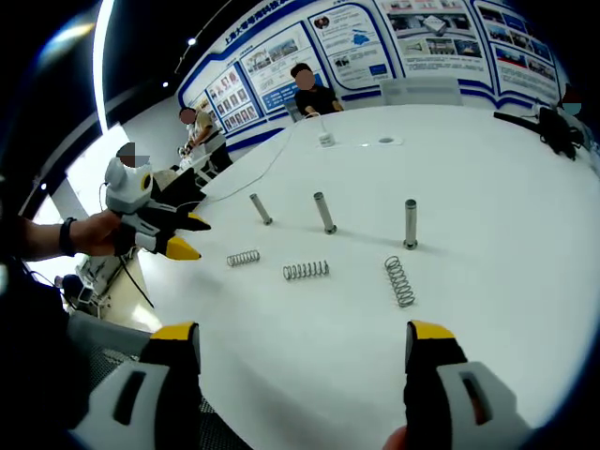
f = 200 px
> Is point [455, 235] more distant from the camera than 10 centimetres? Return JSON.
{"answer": true}
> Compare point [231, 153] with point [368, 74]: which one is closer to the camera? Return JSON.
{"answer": "point [368, 74]"}
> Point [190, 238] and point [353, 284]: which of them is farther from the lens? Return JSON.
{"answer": "point [190, 238]"}
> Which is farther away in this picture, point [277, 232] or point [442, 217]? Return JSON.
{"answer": "point [277, 232]"}
